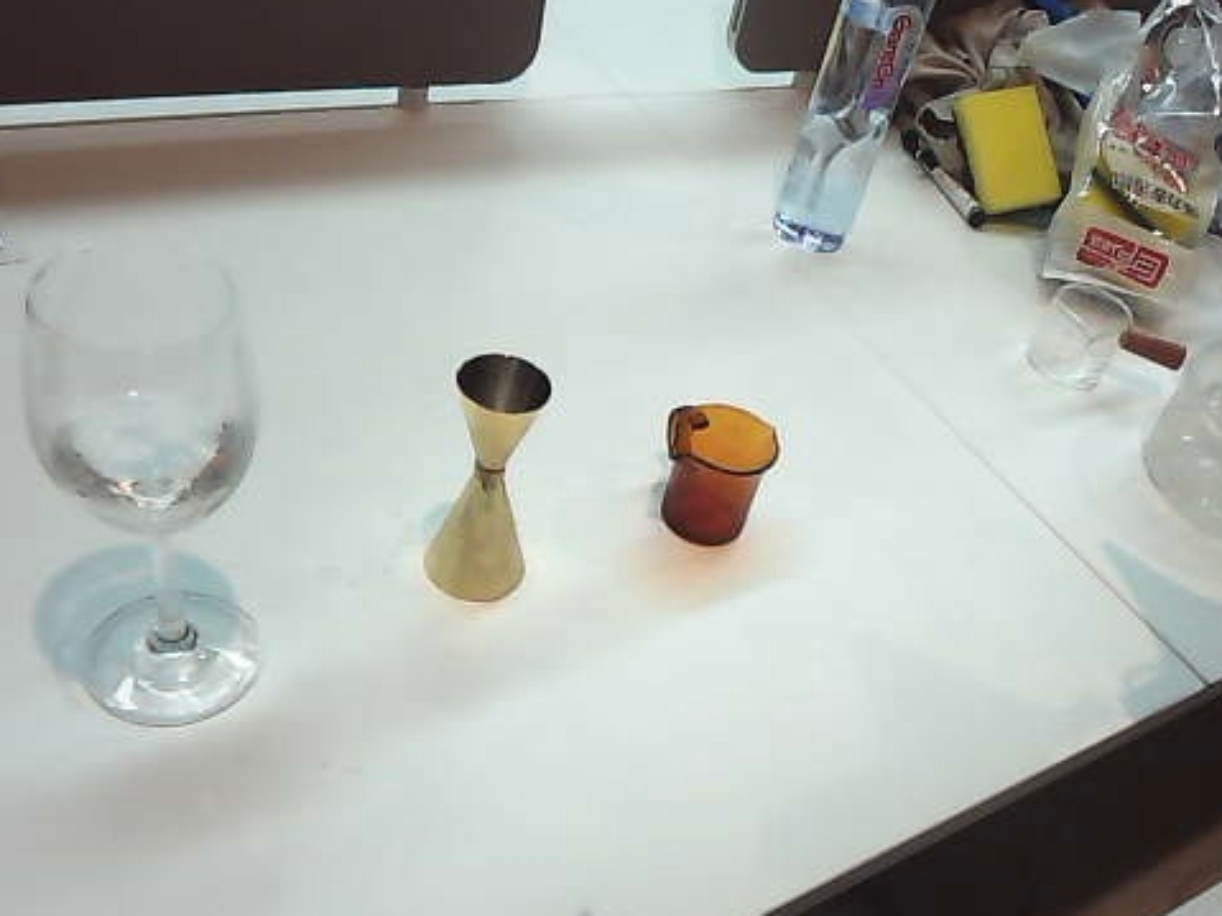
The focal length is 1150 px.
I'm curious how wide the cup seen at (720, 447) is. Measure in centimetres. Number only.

5.0

